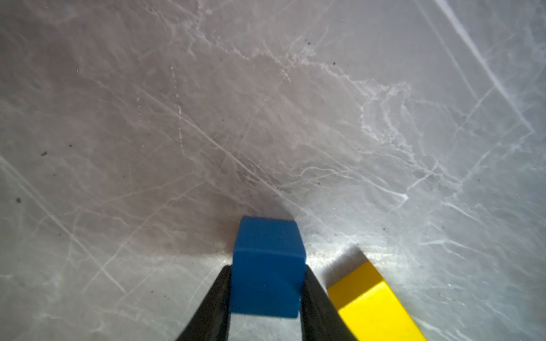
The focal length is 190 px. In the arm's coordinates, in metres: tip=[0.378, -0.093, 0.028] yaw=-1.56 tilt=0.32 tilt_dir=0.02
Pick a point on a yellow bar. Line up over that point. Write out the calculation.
Yellow bar: pixel (372, 301)
Spot straight below the gripper: (264, 277)
Gap right in the image ≈ 0.055 m
Gap up in the image ≈ -0.014 m
Image right, in the arm's axes = (cos(yaw), sin(yaw)) = (cos(-1.56), sin(-1.56)) = (0.011, -1.000)
Image up, in the arm's axes = (-sin(yaw), cos(yaw)) = (1.000, 0.011)
Move = gap right × image right + gap up × image up = 0.055 × (0.011, -1.000) + (-0.014) × (1.000, 0.011) = (-0.013, -0.055) m
New position = tip + move = (0.378, -0.093) + (-0.013, -0.055) = (0.365, -0.148) m
Length of the move = √((-0.013)² + (-0.055)²) = 0.057 m
Lined up before the move (within 0.02 m)? 0.057 ≥ 0.02, so no
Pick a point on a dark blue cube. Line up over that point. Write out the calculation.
Dark blue cube: pixel (268, 266)
Spot straight below the gripper: (264, 277)
Gap right in the image ≈ 0.001 m
Gap up in the image ≈ 0.015 m
Image right, in the arm's axes = (cos(yaw), sin(yaw)) = (cos(-1.56), sin(-1.56)) = (0.011, -1.000)
Image up, in the arm's axes = (-sin(yaw), cos(yaw)) = (1.000, 0.011)
Move = gap right × image right + gap up × image up = 0.001 × (0.011, -1.000) + 0.015 × (1.000, 0.011) = (0.015, -0.001) m
New position = tip + move = (0.378, -0.093) + (0.015, -0.001) = (0.393, -0.094) m
Length of the move = √(0.015² + (-0.001)²) = 0.015 m
Lined up before the move (within 0.02 m)? 0.015 < 0.02, so yes
